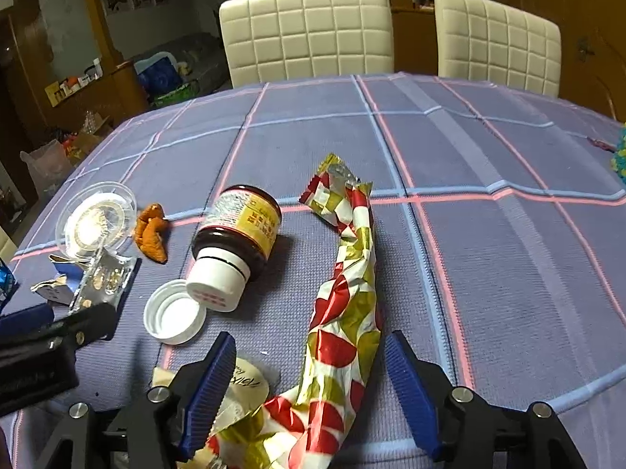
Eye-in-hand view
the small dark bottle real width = 1.7 in
